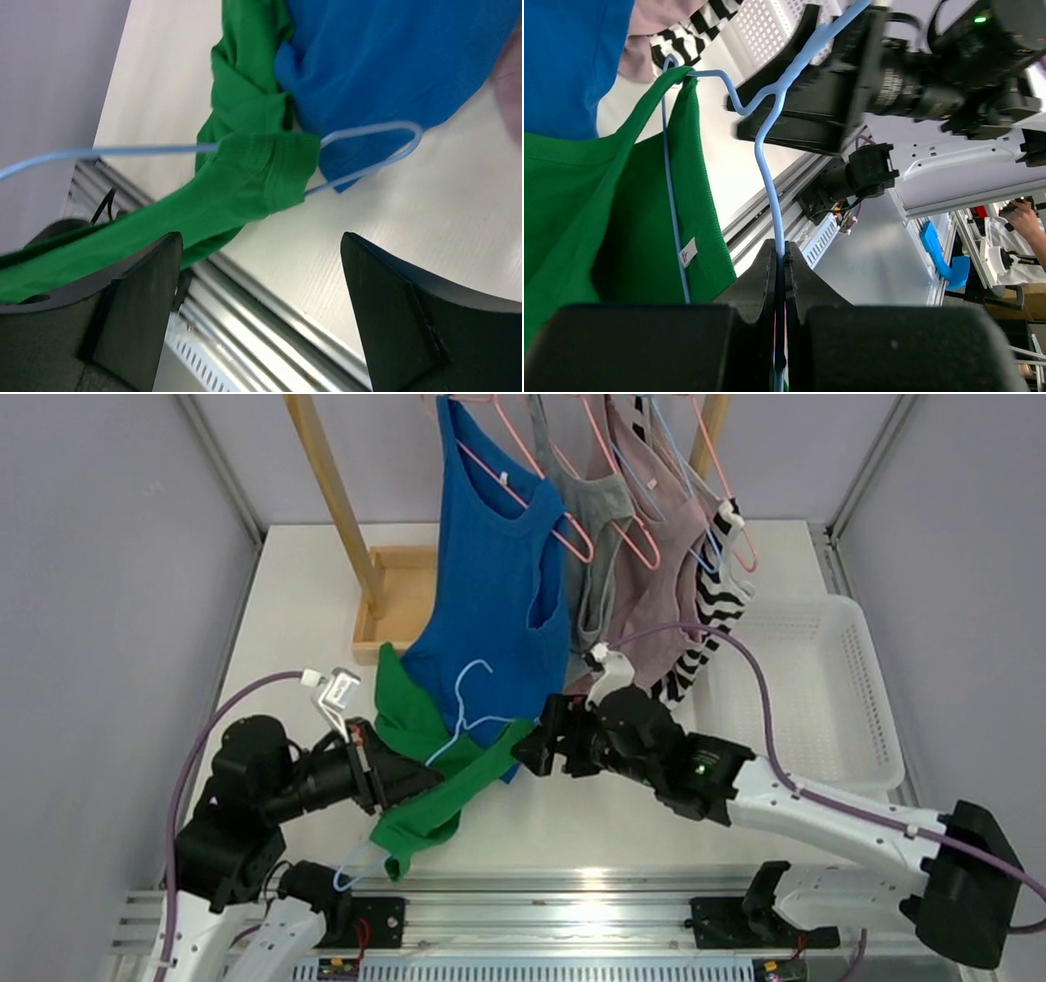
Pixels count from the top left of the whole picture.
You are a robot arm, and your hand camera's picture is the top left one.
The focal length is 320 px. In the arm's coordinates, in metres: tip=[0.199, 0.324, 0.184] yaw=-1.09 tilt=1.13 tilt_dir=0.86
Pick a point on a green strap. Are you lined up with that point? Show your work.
Green strap: at (245, 184)
Spot straight below the gripper: (382, 239)
Gap right in the image: about -0.020 m
Gap up in the image: about 0.031 m
Image right, in the arm's axes = (cos(yaw), sin(yaw)) = (cos(-1.09), sin(-1.09)) = (0.462, -0.887)
Image up, in the arm's axes = (-sin(yaw), cos(yaw)) = (0.887, 0.462)
Move = gap right * image right + gap up * image up = -0.020 * (0.462, -0.887) + 0.031 * (0.887, 0.462) = (0.018, 0.032) m
Goal = tip + move = (0.199, 0.324) + (0.018, 0.032) = (0.217, 0.356) m
Length of the move = sqrt(0.018^2 + 0.032^2) = 0.037 m
Lined up (within 0.02 m)? 0.037 >= 0.02, so no
